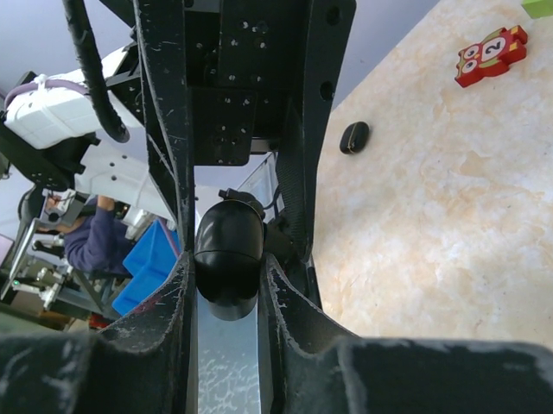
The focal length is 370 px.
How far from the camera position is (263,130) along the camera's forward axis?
0.725 ft

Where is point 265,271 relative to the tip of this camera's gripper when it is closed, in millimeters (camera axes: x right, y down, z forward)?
(14, 0, -24)

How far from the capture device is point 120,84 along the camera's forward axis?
295 millimetres

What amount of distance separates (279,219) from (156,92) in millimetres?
509

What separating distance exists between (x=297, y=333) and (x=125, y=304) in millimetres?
931

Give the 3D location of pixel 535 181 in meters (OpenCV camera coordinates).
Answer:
(0.235, -0.023, 0.360)

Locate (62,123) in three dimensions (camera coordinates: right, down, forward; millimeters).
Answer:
(-224, -87, 371)

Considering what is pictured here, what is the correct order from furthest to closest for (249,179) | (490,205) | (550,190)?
(249,179)
(490,205)
(550,190)

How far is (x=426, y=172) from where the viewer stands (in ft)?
1.54

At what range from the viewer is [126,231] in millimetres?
1525

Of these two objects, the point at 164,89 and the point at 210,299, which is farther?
the point at 164,89

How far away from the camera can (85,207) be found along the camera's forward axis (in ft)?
4.84

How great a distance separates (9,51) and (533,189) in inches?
32.85

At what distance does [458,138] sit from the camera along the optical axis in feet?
1.49

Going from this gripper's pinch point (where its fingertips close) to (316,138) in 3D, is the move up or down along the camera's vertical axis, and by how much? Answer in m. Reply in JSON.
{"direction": "up", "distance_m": 0.054}

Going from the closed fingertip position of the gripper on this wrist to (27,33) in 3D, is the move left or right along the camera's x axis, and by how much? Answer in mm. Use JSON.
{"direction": "left", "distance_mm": 433}

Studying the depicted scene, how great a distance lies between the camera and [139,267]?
971 millimetres

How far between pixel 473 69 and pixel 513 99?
65 mm

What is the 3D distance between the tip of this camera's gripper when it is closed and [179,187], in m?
0.04

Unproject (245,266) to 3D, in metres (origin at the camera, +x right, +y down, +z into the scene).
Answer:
(-0.011, 0.021, 0.130)

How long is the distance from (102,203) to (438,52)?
1.28m

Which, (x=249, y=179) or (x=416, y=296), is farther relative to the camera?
(x=249, y=179)

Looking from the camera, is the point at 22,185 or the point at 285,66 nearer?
the point at 285,66

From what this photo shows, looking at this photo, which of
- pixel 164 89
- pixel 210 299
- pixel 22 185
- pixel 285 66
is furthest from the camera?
pixel 22 185

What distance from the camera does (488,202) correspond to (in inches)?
15.22

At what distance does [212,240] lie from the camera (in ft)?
0.44

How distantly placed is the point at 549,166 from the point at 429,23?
35.3 cm
